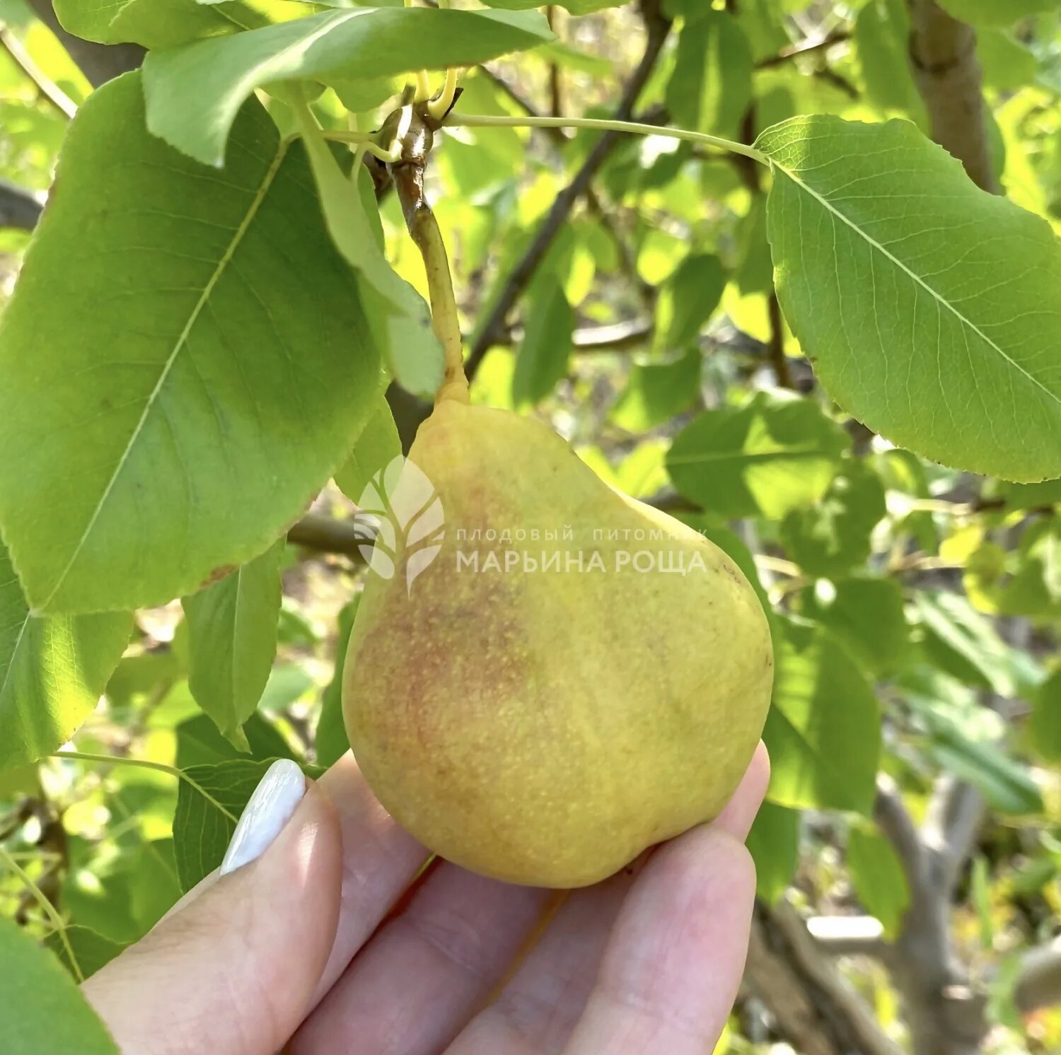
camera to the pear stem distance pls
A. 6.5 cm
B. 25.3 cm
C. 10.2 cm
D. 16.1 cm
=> B
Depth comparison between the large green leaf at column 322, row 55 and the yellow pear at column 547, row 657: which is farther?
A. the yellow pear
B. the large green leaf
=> A
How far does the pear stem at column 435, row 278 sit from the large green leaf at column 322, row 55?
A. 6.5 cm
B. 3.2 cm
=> A
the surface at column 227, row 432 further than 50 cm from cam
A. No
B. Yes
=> A
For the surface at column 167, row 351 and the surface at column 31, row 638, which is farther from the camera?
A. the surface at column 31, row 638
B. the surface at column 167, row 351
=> A
